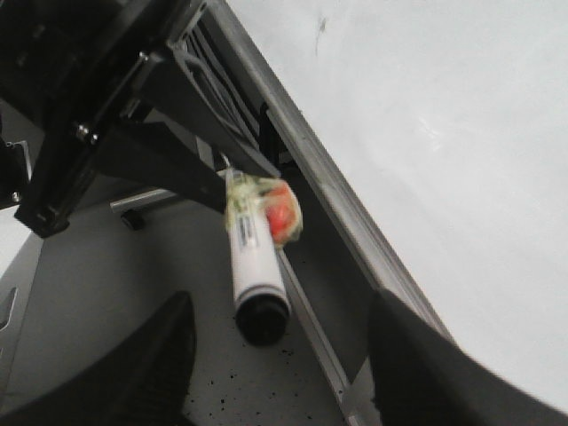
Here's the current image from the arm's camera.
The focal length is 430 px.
**Question:** Is point (111, 332) less than 60 cm out from the lens?
[a] Yes [b] No
**Answer:** b

**Question:** Is point (53, 50) less than 40 cm out from the lens?
[a] Yes [b] No
**Answer:** a

**Question:** Is point (172, 337) less than 17 cm out from the lens?
[a] Yes [b] No
**Answer:** a

**Question:** Is point (201, 362) less than 80 cm out from the lens?
[a] Yes [b] No
**Answer:** b

**Question:** Is point (241, 169) less than 8.7 cm out from the lens?
[a] No [b] Yes
**Answer:** a

